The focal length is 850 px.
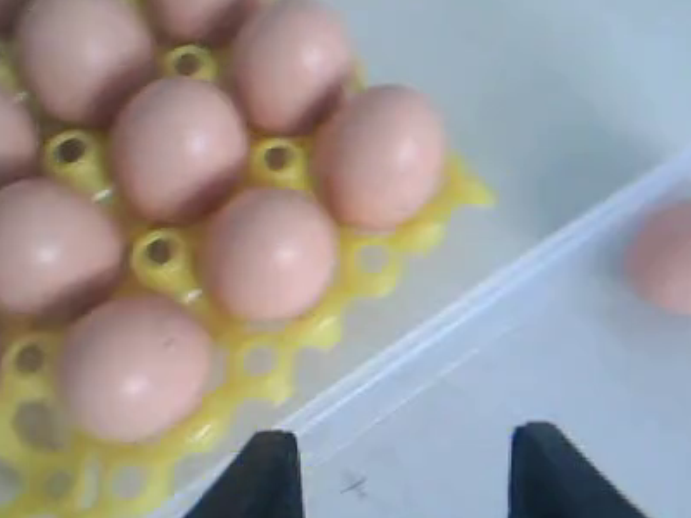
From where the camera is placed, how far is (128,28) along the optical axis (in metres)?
0.286

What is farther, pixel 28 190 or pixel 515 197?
pixel 515 197

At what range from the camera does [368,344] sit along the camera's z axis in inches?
12.43

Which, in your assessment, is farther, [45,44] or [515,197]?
[515,197]

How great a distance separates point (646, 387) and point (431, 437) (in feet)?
0.268

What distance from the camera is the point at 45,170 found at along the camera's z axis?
0.961ft

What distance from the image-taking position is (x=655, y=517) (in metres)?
0.292

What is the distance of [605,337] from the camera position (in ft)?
1.032

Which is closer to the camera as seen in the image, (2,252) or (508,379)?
(2,252)

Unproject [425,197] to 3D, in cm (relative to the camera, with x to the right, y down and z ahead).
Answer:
(2.6, -2.0, 27.9)

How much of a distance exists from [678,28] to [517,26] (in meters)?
0.069

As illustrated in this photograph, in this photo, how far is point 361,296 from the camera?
0.275 metres

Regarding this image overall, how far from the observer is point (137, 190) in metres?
0.270

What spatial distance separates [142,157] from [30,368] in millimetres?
73

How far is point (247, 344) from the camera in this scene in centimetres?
27.2

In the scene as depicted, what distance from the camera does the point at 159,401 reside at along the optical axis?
0.246m

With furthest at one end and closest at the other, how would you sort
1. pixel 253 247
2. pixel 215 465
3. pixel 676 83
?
pixel 676 83, pixel 215 465, pixel 253 247

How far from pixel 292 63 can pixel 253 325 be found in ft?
0.278

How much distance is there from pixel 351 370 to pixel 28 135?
0.447 ft

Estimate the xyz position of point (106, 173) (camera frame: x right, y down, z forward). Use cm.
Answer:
(-7.9, -2.9, 28.9)

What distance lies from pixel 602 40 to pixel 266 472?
30.4 cm

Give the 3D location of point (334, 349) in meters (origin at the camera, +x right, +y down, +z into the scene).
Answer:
(-0.004, 0.033, 0.314)

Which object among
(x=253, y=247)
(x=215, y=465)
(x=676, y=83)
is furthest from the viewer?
(x=676, y=83)
